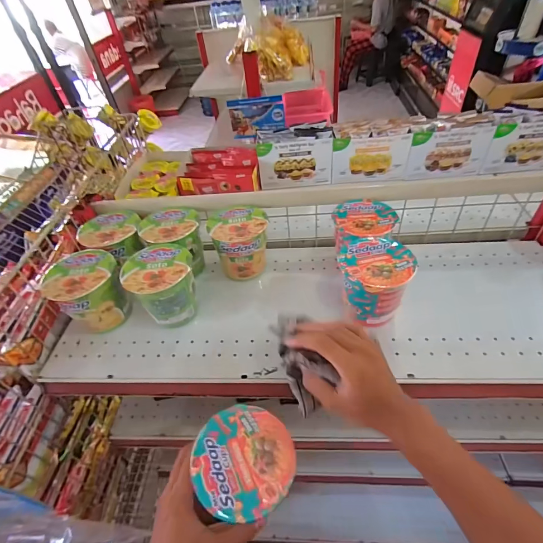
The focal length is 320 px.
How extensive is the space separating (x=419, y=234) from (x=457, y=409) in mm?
365

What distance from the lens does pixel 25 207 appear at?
1.789 meters

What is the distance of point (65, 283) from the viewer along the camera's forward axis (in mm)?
498

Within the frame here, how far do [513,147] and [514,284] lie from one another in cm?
37.9

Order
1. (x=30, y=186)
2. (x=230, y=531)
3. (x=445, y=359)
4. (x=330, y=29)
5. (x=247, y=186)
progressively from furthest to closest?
(x=330, y=29)
(x=30, y=186)
(x=247, y=186)
(x=445, y=359)
(x=230, y=531)

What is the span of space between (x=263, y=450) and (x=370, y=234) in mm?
352

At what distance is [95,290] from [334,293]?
390 mm

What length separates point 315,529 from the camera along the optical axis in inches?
42.27

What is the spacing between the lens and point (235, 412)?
38.0cm

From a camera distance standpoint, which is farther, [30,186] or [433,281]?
[30,186]

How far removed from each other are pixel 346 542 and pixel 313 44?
8.561 ft

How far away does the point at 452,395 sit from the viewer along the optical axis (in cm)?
44.8

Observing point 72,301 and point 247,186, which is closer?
point 72,301

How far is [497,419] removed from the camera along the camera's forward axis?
626 millimetres

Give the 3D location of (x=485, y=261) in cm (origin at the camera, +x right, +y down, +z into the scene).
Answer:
(40.4, -1.9, 60.5)

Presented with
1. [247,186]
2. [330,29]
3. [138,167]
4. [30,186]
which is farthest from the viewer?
[330,29]

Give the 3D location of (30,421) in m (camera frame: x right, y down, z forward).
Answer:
(-0.374, 0.232, 0.504)

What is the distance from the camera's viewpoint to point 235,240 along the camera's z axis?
0.533m

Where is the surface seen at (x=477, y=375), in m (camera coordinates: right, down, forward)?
(0.291, 0.146, 0.453)

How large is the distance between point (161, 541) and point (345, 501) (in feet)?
3.149

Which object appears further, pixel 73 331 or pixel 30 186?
pixel 30 186

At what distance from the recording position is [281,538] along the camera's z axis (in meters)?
1.073

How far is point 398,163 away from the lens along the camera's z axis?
2.530 ft
